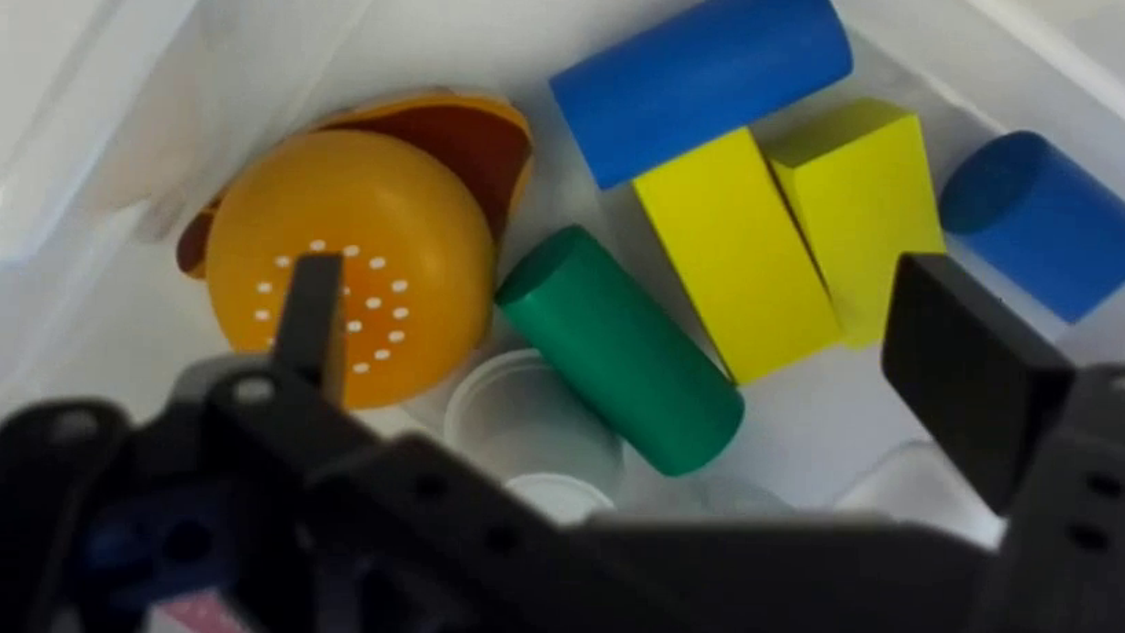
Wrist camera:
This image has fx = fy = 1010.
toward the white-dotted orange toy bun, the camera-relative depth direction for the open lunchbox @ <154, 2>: farther
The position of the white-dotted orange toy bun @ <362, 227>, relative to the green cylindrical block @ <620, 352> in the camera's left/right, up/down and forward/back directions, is 6.0 cm to the left, 3.0 cm up and 0.9 cm back.
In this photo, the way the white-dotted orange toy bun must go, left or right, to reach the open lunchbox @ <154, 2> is left.
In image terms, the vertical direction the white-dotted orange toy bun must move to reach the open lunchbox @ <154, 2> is up.
